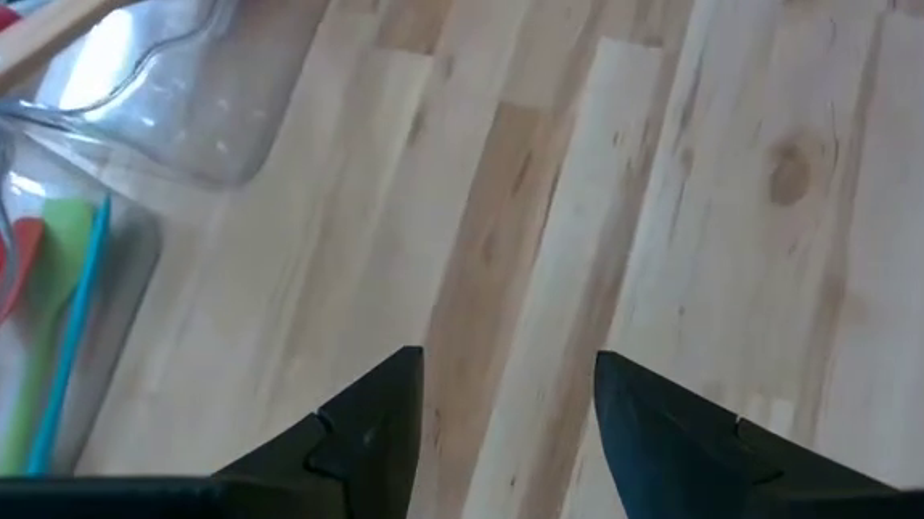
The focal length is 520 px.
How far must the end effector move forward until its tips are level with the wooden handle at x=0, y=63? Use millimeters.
About 123 mm along the axis.
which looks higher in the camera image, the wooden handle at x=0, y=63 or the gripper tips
The wooden handle at x=0, y=63 is higher in the camera image.
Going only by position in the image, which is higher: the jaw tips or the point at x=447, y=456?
In the image, the jaw tips appear higher than the point at x=447, y=456.
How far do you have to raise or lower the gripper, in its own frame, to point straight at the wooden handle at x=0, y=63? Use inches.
Shift 2.8 in up.
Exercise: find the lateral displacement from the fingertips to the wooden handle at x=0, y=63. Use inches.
7.5 in to the left, more or less.
